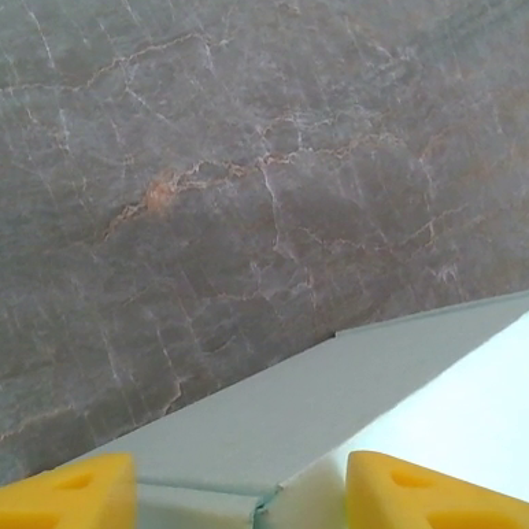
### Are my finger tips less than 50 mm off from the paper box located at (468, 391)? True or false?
false

